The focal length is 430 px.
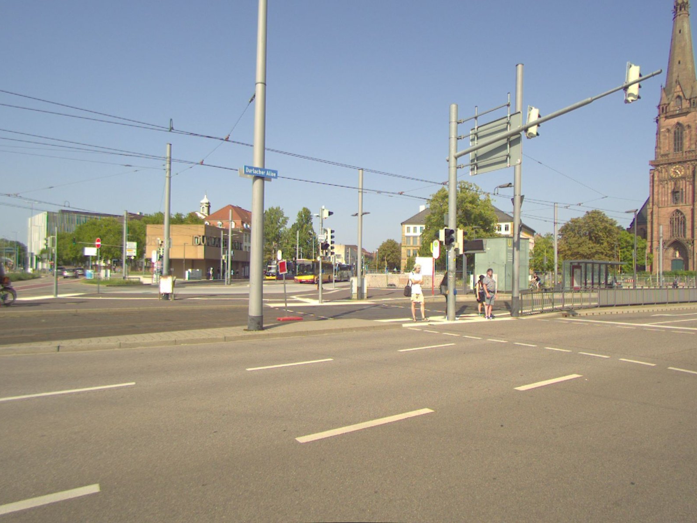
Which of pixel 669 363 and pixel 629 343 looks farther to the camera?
pixel 629 343

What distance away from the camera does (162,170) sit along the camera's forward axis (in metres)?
22.2

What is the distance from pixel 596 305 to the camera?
1892 centimetres

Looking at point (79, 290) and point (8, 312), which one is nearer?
point (8, 312)

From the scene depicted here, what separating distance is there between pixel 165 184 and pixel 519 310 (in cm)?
1782

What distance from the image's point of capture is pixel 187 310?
16.2 m

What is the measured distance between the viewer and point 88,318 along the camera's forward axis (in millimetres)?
13088

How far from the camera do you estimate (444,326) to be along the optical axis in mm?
11415

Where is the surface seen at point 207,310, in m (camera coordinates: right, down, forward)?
(-5.22, 1.76, 15.98)

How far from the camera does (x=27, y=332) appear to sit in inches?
403

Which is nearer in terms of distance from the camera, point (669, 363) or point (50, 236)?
point (669, 363)

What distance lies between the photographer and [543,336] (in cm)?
943

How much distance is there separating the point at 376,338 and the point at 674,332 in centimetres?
740

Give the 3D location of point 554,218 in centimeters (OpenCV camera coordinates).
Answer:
(1727, -349, 3568)

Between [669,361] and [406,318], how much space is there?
7.82 metres

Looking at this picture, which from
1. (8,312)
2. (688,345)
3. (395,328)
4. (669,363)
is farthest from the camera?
(8,312)

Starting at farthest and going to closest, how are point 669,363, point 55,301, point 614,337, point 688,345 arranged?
point 55,301 → point 614,337 → point 688,345 → point 669,363

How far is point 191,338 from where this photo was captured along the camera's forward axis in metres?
9.08

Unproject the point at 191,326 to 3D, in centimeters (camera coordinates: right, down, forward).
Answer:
(-424, 169, 1167)

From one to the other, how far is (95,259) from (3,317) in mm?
13604

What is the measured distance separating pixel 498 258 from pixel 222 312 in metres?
23.5

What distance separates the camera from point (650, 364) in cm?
658

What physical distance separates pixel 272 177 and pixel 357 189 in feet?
47.9
